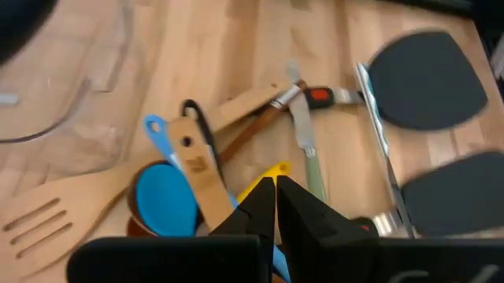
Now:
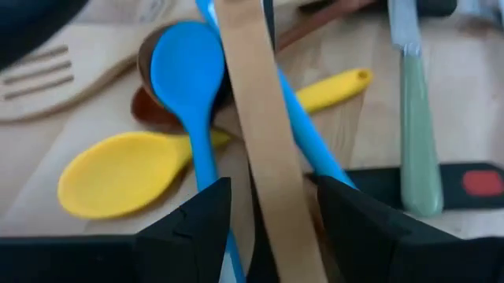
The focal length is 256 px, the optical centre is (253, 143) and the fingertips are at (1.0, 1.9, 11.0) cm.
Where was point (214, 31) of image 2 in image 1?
[180, 175]
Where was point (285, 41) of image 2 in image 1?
[226, 156]
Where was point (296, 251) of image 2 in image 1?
out of view
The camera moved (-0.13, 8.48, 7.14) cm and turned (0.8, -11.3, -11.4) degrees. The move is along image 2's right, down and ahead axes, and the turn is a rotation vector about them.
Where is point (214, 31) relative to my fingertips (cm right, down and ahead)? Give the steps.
In image 1: (180, 175)
Lens distortion: small
Corrected for the turn = (180, 175) rotated by (-0.8, 11.3, 11.4) degrees = (227, 168)
Shift in y = 168 - 31 = 137 px
Pixels from centre = 168 - 143 = 25 px
Depth = (focal length · move down - pixels from centre · move ahead) / shift = (256 · 8.48 - 25 · 7.14) / 137 = (2170.88 - 178.5) / 137 = 1992.38 / 137 = 14.5 cm
Right of the camera = (x - centre x) · depth / focal length = (214 - 253) · 14.5 / 256 = -2.2 cm
Down from the camera = (y - centre y) · depth / focal length = (31 - 143) · 14.5 / 256 = -6.3 cm
From the fingertips = (right, down, depth) - fingertips = (-2.2, -6.3, 14.5) - (1.0, 1.9, 11.0) = (-3.2, -8.2, 3.5) cm
Between the fingers? no
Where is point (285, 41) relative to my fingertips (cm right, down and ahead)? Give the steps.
In image 1: (226, 156)
Lens distortion: small
Corrected for the turn = (226, 156) rotated by (-0.8, 11.3, 11.4) degrees = (274, 159)
Shift in y = 159 - 41 = 118 px
Pixels from centre = 159 - 143 = 16 px
Depth = (focal length · move down - pixels from centre · move ahead) / shift = (256 · 8.48 - 16 · 7.14) / 118 = (2170.88 - 114.24) / 118 = 2056.64 / 118 = 17.4 cm
Right of the camera = (x - centre x) · depth / focal length = (285 - 253) · 17.4 / 256 = 2.2 cm
Down from the camera = (y - centre y) · depth / focal length = (41 - 143) · 17.4 / 256 = -6.9 cm
From the fingertips = (right, down, depth) - fingertips = (2.2, -6.9, 17.4) - (1.0, 1.9, 11.0) = (1.2, -8.8, 6.4) cm
Between the fingers? no
